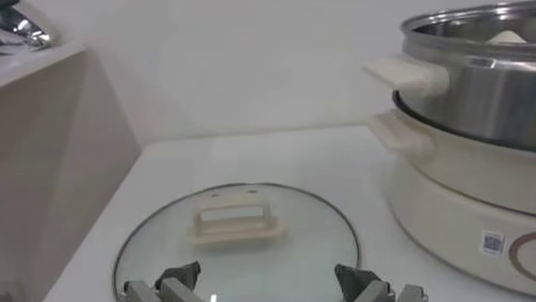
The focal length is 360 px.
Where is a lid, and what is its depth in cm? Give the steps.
Position in the image: (268, 237)
Edges: (125, 241), (357, 245)
Apparent size = √((357 − 125)² + (245 − 241)²) = 232 px
Real size ≈ 28.1 cm
Distance from the camera = focal length × real size ÷ apparent size = 360 × 28.1 ÷ 232 = 43.6 cm
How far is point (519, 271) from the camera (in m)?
0.308
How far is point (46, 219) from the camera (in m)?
0.847
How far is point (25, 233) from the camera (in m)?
0.869
